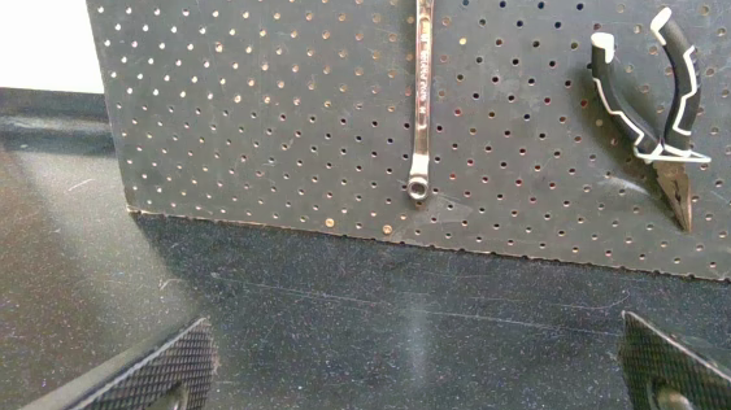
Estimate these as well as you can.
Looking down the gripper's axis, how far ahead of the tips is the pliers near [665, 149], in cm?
21.4
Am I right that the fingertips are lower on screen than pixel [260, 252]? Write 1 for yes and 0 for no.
1
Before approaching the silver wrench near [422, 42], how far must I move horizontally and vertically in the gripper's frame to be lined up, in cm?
left: 0.4, then up: 3.1
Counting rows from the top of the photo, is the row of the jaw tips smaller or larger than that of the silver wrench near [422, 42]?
larger
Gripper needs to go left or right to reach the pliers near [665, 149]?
right
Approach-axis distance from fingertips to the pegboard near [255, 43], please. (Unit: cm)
27.1
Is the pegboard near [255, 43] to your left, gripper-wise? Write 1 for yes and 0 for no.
1
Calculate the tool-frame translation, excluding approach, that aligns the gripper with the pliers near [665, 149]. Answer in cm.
right: 16.8, then down: 3.4
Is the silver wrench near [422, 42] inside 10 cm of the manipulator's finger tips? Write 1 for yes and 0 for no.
0
